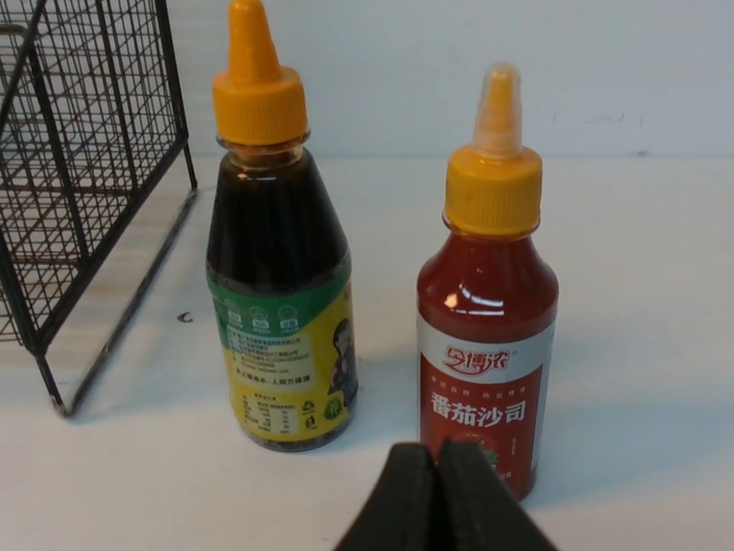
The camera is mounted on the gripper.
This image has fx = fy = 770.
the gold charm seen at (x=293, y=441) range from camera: No gold charm in this image.
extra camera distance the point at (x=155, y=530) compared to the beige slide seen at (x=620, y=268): Not found.
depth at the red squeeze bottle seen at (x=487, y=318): 25cm.
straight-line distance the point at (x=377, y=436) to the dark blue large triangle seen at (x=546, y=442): No dark blue large triangle visible.
